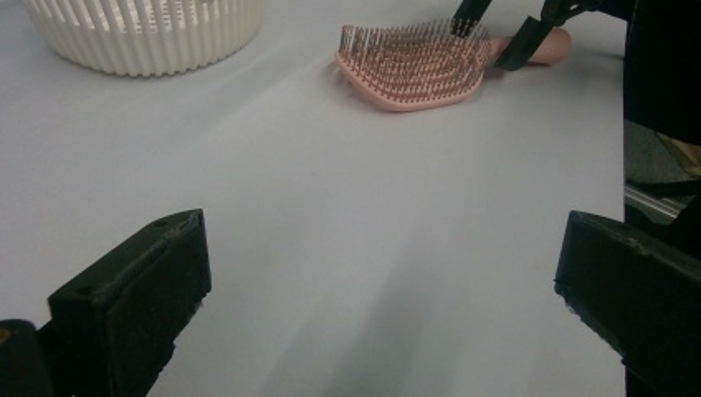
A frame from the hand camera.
Query: Which one's further back, point 417,85 or point 224,260?
Result: point 417,85
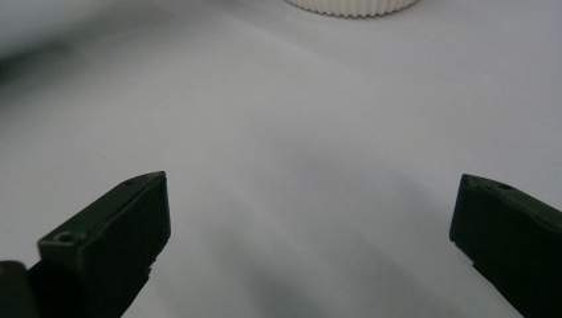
Query: Which one's further back, point 119,80 or point 534,217?
Result: point 119,80
